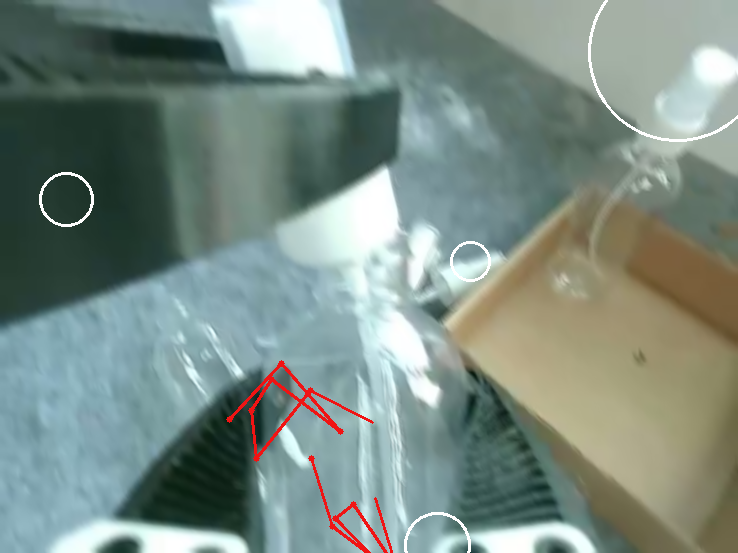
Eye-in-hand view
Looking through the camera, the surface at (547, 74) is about 46 centimetres away.
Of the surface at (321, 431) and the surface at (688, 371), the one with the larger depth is the surface at (688, 371).
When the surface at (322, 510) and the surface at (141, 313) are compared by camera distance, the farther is the surface at (141, 313).
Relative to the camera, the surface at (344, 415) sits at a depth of 10 centimetres.
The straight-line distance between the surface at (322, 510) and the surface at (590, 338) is 23 centimetres.
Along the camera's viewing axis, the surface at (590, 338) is 29 centimetres out.
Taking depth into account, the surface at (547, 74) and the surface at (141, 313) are 38 centimetres apart.
